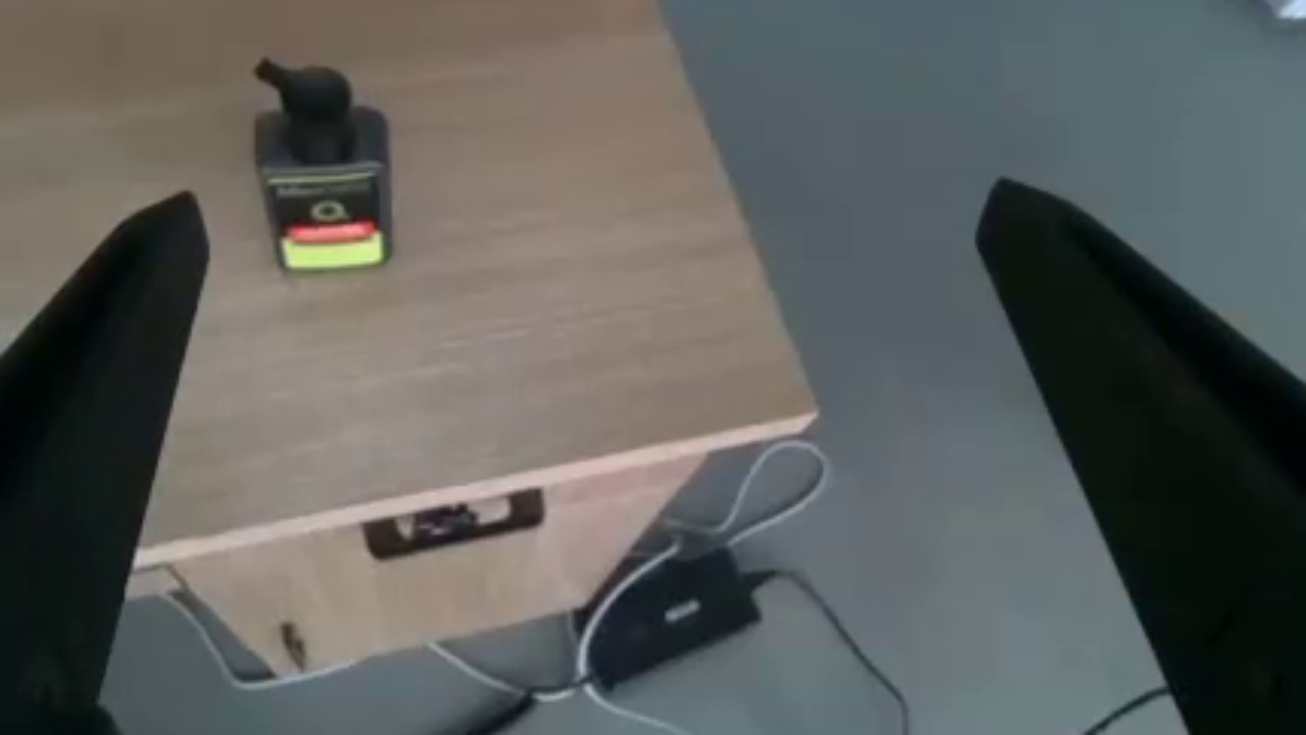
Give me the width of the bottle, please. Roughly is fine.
Around 6cm, I'd say.

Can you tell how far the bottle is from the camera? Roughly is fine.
Its depth is about 45cm.

